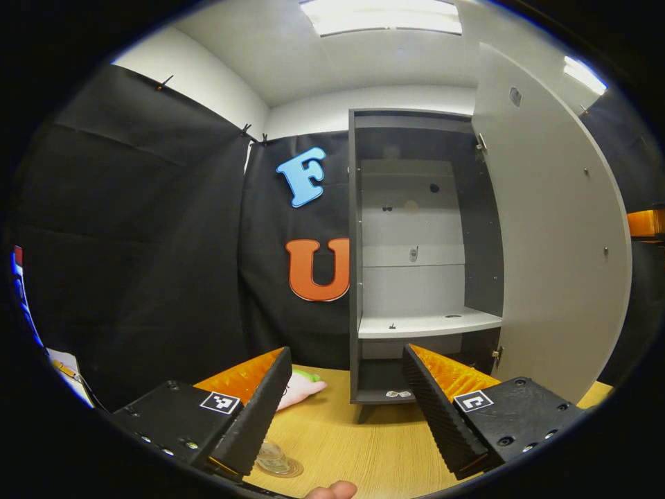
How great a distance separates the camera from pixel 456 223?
0.645m

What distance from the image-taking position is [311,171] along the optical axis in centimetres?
100.7

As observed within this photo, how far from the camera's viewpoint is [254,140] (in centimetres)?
107.3

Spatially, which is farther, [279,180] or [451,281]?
[279,180]

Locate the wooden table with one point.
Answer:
(367, 443)

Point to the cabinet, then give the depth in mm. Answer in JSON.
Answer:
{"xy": [423, 208], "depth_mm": 676}

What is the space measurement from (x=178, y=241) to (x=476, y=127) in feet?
3.444

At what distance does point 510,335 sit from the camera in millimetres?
306

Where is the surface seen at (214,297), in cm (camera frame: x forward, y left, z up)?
(81.4, 49.7, -22.4)

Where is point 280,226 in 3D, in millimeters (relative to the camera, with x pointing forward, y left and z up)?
(976, 234, 115)

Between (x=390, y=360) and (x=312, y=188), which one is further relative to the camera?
(x=312, y=188)

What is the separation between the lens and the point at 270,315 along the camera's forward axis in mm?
908

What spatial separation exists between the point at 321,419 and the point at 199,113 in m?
1.343

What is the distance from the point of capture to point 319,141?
1.049m

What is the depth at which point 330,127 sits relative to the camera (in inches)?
57.18

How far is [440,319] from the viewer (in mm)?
461

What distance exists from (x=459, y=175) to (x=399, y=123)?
31.2 centimetres

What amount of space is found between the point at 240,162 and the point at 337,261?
29.00 inches

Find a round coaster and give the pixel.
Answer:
(291,473)

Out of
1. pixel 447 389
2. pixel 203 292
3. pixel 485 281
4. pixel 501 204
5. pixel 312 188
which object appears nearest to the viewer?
pixel 447 389
